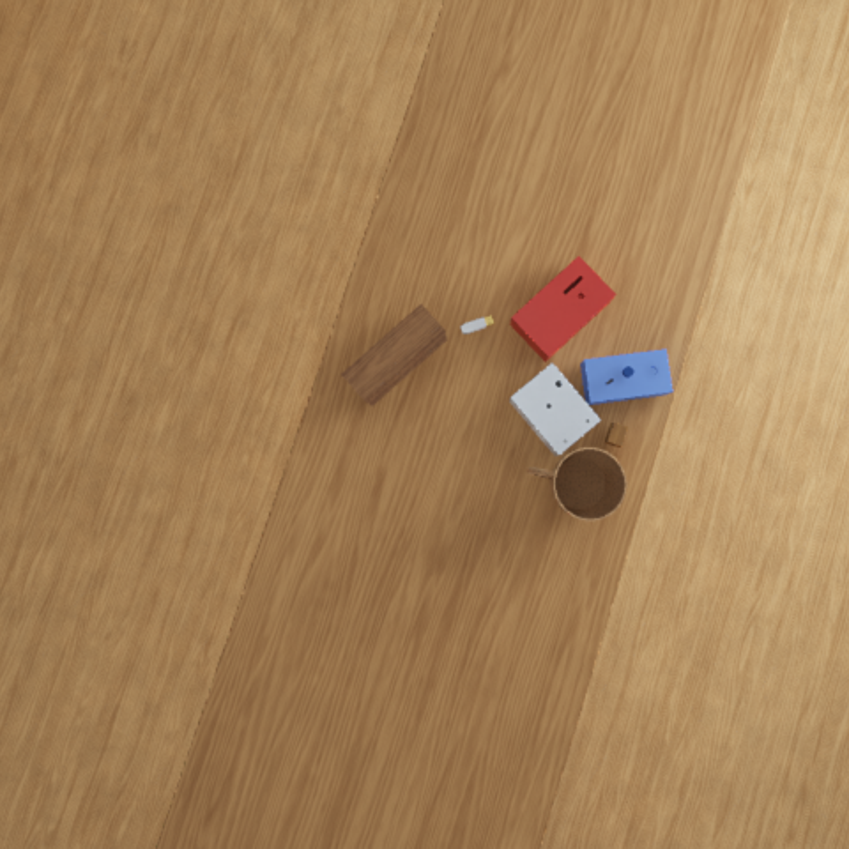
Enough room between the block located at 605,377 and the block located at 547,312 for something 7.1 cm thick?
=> nope
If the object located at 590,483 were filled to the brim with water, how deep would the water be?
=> 9.3 cm
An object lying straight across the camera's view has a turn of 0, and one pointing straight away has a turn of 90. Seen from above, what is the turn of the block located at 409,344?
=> 42 degrees
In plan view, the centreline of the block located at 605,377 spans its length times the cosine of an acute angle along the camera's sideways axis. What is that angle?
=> 7 degrees
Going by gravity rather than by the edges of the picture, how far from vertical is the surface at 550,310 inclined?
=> 90 degrees
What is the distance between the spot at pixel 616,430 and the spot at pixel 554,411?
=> 9.8 cm
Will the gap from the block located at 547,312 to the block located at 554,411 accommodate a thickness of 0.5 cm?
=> yep
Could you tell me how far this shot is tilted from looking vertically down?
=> 6 degrees
